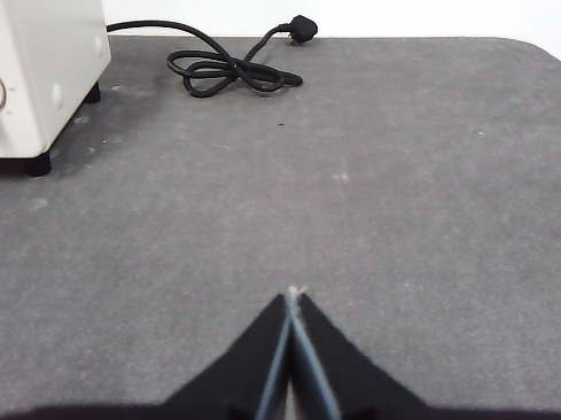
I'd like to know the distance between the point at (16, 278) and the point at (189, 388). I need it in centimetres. 26.7 centimetres
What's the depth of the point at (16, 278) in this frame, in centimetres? 31.1 centimetres
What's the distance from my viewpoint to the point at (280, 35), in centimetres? 73.7 centimetres
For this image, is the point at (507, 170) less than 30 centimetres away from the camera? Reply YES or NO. NO
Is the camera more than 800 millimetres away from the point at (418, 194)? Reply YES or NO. NO
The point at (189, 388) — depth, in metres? 0.085 metres
